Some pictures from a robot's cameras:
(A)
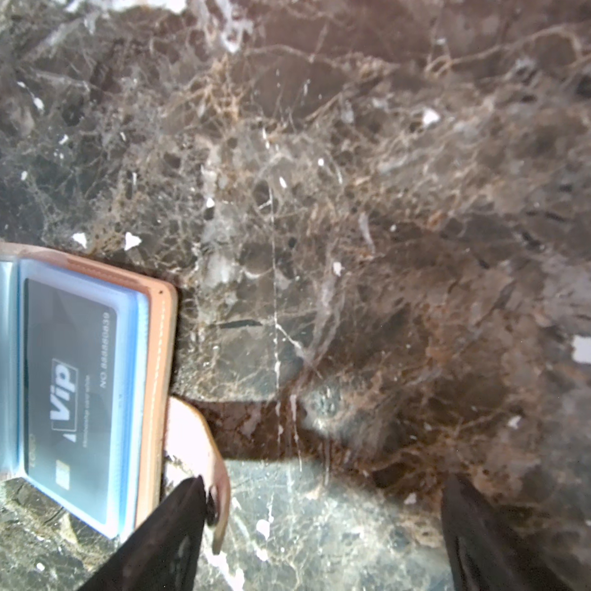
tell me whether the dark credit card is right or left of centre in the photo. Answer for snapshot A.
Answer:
Left
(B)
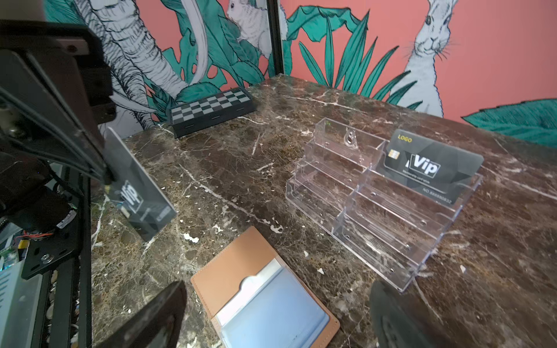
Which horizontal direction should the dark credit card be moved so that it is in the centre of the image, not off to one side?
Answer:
Left
